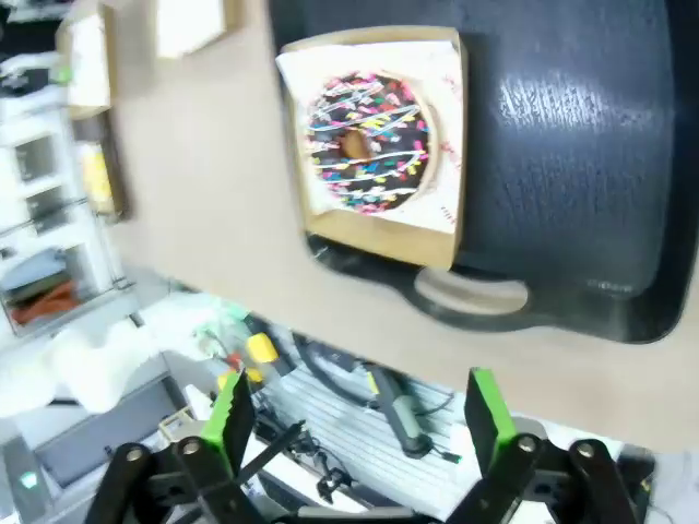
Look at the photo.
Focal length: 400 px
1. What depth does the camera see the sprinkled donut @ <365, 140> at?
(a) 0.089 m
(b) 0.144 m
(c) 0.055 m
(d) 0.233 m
d
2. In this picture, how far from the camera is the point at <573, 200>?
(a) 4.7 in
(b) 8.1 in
b
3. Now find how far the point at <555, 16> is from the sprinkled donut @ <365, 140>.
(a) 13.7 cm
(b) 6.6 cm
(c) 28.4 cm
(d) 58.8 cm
a
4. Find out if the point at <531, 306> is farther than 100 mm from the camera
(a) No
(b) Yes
b
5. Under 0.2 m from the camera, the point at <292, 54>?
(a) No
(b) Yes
a
